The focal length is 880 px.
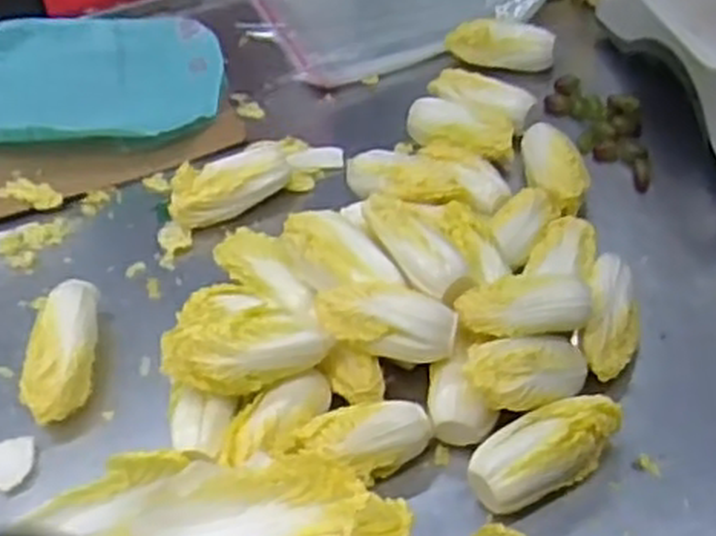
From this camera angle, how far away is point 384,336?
659mm

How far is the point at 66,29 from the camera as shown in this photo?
1.130 m

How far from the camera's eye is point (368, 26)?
1.089 m

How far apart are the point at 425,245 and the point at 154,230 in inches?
12.80

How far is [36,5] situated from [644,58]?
0.733 metres

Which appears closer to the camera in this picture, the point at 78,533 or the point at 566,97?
the point at 78,533

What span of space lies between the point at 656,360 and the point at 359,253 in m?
0.261

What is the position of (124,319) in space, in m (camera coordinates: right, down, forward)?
(-0.208, 0.049, 0.820)

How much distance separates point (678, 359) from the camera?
27.71 inches

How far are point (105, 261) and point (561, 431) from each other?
484 mm

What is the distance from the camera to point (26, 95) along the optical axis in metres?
1.023

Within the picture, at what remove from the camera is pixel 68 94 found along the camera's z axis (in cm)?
102.1

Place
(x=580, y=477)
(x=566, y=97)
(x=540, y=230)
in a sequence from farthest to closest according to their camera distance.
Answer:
(x=566, y=97), (x=540, y=230), (x=580, y=477)

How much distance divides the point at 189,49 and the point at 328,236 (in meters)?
0.459

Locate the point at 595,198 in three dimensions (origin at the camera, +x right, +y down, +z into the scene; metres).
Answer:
(0.241, -0.070, 0.880)

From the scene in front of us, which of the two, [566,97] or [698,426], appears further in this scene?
[566,97]

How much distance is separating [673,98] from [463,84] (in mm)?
225

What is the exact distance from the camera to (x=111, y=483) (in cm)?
67.3

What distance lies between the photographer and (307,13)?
112.6 centimetres

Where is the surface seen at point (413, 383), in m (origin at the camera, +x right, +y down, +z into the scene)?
(0.047, 0.097, 0.723)

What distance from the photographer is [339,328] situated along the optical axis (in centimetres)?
67.5

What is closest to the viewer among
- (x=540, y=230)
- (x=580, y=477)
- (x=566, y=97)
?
(x=580, y=477)

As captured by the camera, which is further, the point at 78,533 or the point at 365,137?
the point at 365,137
